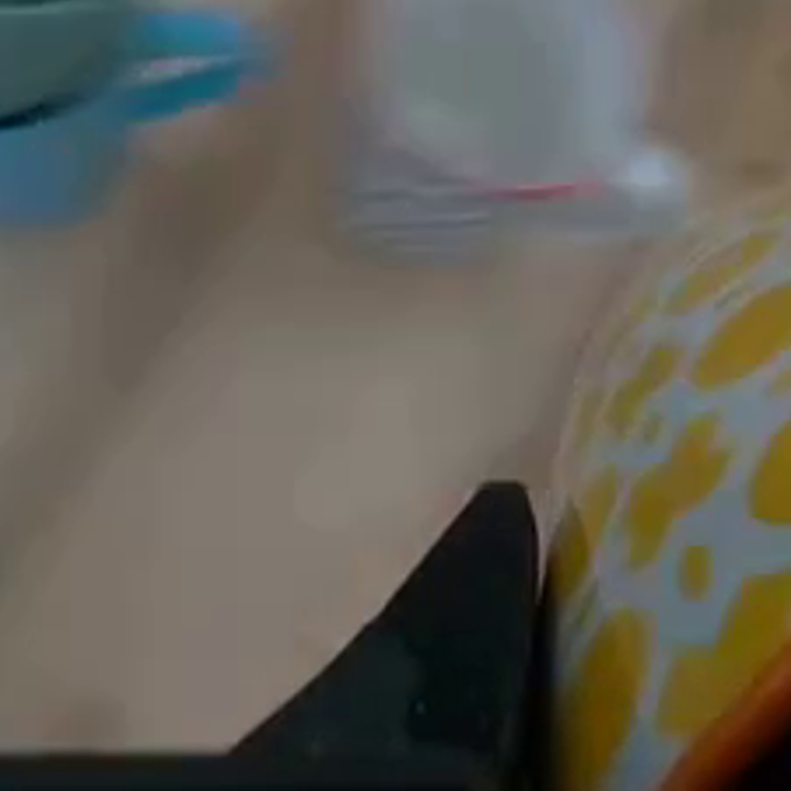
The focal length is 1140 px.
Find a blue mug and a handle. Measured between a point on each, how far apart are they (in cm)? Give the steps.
Blue mug: at (15, 173), depth ~ 31.3 cm
Handle: at (201, 36), depth ~ 32.5 cm
Difference across the image ~ 6.4 cm
Depth difference = 32.5 - 31.3 = 1.2 cm
Distance = sqrt(difference across the image**2 + depth difference**2) = sqrt(6.4**2 + 1.2**2) = 6.5 cm
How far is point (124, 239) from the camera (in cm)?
38.3
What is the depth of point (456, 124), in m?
0.31
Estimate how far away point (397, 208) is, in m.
0.38
